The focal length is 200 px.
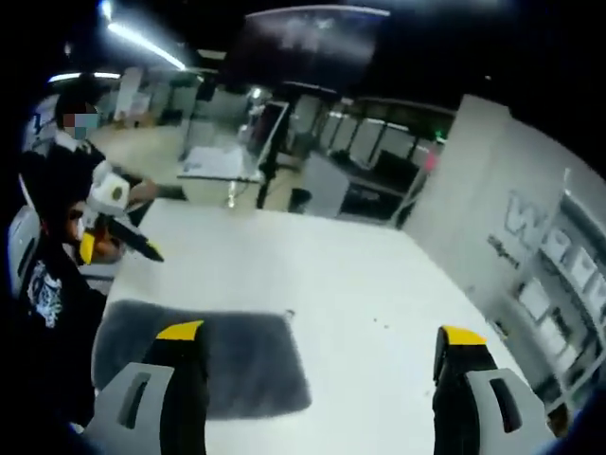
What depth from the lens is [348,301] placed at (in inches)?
18.55

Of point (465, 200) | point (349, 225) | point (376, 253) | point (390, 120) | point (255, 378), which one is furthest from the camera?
point (390, 120)

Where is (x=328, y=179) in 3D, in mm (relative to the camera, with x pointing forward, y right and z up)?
(2508, 154, 724)

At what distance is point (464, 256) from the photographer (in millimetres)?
2126

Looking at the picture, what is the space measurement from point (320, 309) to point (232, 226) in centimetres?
34.8

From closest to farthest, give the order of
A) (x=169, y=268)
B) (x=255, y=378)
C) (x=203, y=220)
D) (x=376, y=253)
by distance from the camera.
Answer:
(x=255, y=378) < (x=169, y=268) < (x=203, y=220) < (x=376, y=253)

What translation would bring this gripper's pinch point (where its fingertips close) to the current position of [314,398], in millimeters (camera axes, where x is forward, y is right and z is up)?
(118, -13, -205)

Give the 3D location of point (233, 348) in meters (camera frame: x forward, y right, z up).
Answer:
(0.257, -0.128, -0.173)

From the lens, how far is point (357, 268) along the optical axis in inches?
23.94

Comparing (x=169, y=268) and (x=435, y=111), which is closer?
(x=169, y=268)

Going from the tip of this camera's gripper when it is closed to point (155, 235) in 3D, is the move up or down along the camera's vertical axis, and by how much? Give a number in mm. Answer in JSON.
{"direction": "up", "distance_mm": 57}

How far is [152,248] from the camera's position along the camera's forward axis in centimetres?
27.4

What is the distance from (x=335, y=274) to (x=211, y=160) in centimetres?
55.4

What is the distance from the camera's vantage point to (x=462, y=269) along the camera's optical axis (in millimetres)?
2129

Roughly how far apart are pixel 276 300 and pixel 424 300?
0.491 m

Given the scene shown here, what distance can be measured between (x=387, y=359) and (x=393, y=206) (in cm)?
265.8

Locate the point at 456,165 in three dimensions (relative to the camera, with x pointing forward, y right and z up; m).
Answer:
(2.054, 1.849, 0.930)

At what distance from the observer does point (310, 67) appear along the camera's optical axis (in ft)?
1.395

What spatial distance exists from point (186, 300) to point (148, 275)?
0.111 m

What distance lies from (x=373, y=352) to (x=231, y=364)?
0.282m

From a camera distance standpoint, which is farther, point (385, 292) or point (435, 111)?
point (435, 111)

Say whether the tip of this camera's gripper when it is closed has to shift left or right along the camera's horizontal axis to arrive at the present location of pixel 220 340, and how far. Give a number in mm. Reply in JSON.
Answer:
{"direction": "left", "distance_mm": 162}

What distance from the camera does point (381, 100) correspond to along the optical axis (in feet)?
12.654

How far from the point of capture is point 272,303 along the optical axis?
0.388 meters

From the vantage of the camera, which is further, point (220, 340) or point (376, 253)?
point (376, 253)

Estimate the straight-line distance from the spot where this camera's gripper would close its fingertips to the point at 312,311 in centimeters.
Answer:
30.1

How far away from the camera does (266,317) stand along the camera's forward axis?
0.329 m
